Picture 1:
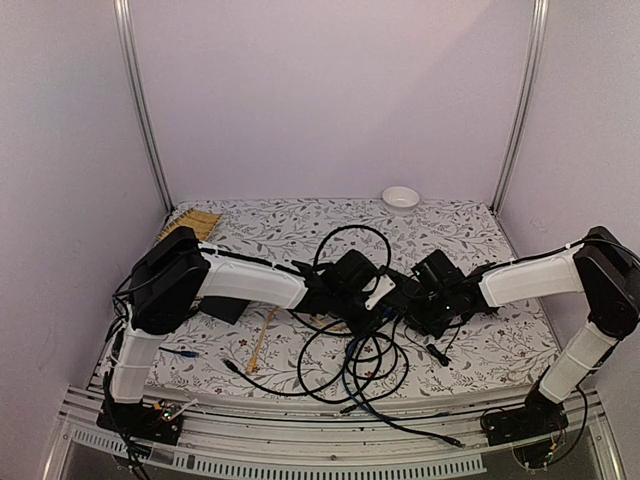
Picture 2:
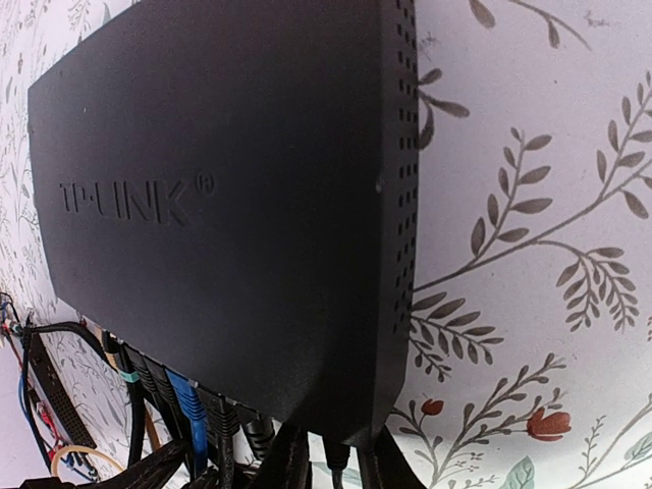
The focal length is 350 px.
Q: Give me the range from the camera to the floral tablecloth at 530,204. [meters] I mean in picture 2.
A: 0.060 m
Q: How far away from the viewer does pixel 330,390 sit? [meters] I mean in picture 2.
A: 0.063 m
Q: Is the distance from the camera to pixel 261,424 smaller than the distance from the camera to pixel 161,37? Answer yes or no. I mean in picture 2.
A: no
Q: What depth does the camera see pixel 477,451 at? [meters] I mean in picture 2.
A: 0.079 m
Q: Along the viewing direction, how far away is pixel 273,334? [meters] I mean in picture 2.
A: 0.066 m
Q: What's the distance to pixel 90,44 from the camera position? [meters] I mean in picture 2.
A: 0.074 m
